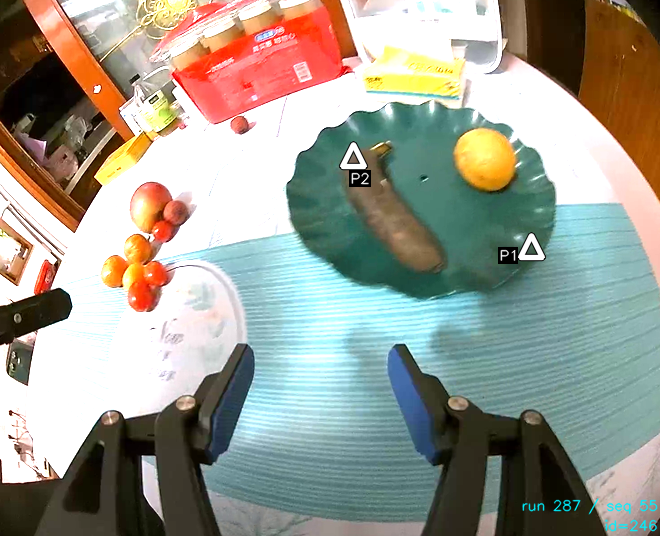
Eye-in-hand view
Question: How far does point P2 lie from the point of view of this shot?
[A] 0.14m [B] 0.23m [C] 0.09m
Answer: [B] 0.23m

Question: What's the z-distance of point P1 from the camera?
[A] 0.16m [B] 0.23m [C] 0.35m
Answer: [A] 0.16m

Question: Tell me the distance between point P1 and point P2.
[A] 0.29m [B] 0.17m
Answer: [B] 0.17m

